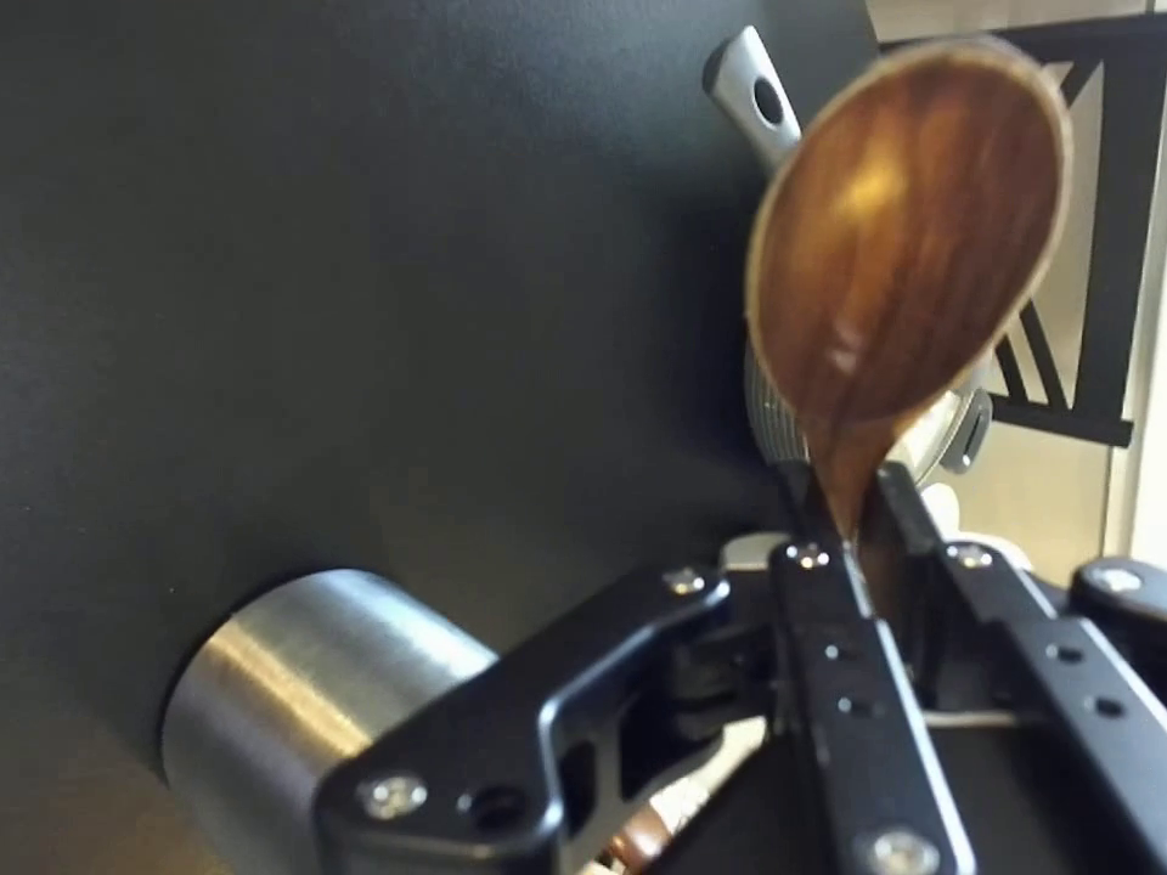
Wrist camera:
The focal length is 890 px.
The container near (303,693) is at a depth of 348 millimeters.
From where the picture was taken, the brown wooden spoon near (913,231) is about 148 millimeters away.
A gripper closing on the brown wooden spoon near (913,231) needs an opening of about 66 millimeters.
